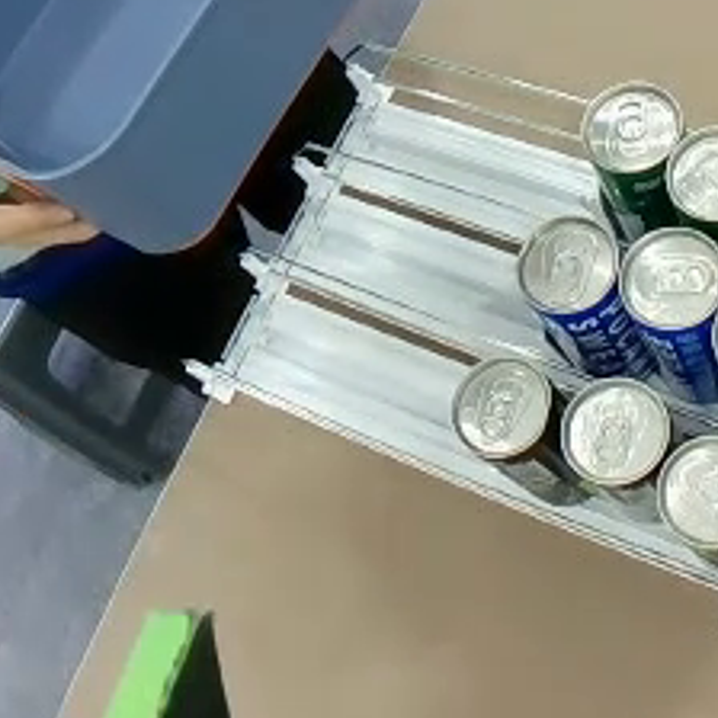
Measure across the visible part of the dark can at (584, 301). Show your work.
Actual size: about 3.8 cm
Edge pixels: (540, 316), (616, 292)
Size in the image = sqrt((616 - 540)^2 + (316 - 292)^2) = 80 px
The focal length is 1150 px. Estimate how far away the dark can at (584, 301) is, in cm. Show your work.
Distance = focal length * actual size / size in the image = 1150 * 3.8 / 80 = 54.6 cm
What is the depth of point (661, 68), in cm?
74.5
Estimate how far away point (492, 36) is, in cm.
79.0
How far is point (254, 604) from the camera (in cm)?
67.4
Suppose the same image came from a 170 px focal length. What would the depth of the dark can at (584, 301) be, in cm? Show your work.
Distance = focal length * actual size / size in the image = 170 * 3.8 / 80 = 8.1 cm
